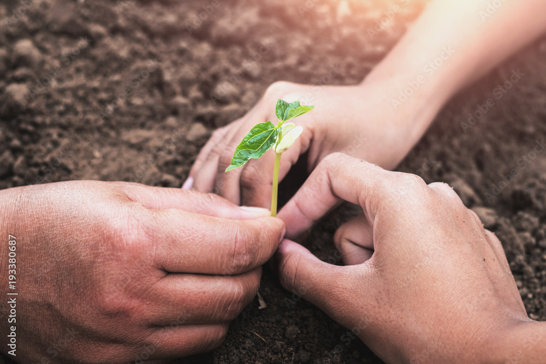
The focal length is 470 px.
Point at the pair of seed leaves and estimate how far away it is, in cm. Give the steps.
Position in the image: (270, 135)
Edges: (225, 171), (314, 106)
Size in the image = √((314 − 225)² + (171 − 106)²) = 110 px
Physical size ≈ 5.0 cm
Distance from the camera = focal length × physical size / size in the image = 470 × 5.0 / 110 = 21.4 cm
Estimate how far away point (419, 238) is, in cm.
20.7
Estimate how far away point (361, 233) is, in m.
0.242
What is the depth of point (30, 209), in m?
0.224
